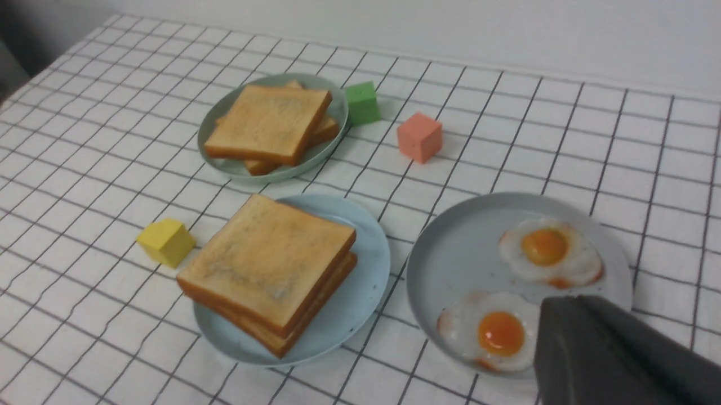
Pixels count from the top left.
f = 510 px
What would you say the width of the pink block @ 419,131 is?
1: 3 cm
2: 9 cm
3: 14 cm
4: 5 cm
4
Is the grey plate @ 457,266 farther from the camera than the pink block @ 419,131, or is it the other way around?
1: the grey plate
2: the pink block
2
Where along the depth axis is the yellow block @ 166,241, counting from the camera?
1: 217 cm
2: 52 cm
3: 135 cm
4: 83 cm
2
